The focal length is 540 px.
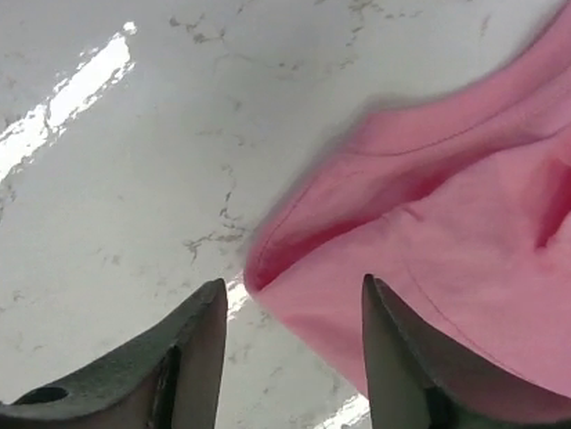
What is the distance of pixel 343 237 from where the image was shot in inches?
9.00

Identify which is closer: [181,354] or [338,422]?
[181,354]

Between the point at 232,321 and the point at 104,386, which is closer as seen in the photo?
the point at 104,386

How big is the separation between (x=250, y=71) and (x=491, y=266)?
14.0 centimetres

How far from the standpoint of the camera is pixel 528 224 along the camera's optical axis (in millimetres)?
245

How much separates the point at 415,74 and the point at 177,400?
17.2 cm

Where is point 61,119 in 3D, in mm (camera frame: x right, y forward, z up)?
(-81, 198, 34)

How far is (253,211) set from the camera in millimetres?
221

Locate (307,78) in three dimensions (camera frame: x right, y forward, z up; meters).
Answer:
(0.009, 0.210, 0.052)

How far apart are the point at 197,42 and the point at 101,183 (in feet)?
0.209

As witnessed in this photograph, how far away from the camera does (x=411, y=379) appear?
8.4 cm

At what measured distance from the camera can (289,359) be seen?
24.2cm

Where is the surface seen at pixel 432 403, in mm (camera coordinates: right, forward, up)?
(20, 72, -25)

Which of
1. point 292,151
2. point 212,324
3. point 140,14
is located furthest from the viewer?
point 292,151

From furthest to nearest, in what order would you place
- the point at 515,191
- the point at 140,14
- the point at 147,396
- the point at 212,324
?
the point at 515,191
the point at 140,14
the point at 212,324
the point at 147,396

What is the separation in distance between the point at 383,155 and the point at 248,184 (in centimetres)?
5.7

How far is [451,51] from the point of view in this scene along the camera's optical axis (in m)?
0.218

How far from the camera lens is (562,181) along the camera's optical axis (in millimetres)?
238

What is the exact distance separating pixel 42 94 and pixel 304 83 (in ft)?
0.314

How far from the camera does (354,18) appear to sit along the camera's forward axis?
208 millimetres

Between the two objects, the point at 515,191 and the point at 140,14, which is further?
the point at 515,191

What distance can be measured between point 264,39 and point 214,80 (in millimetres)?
24

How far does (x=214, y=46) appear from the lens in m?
0.201
